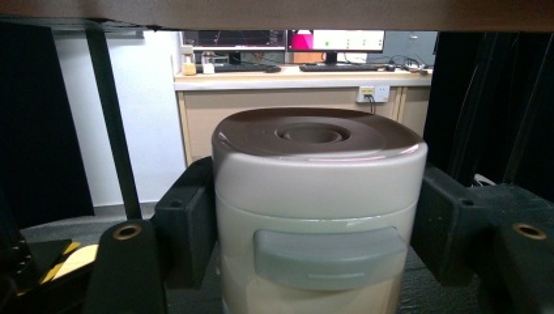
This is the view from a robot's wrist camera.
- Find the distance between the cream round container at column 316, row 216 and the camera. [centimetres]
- ~6.7 cm
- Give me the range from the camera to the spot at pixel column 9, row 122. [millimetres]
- ~1131 mm
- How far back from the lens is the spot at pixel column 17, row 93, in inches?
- ~43.4 in
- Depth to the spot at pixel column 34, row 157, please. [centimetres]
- ~121.1 cm
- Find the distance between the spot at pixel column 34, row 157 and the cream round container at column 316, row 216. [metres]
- ~1.555 m
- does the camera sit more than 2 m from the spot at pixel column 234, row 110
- no
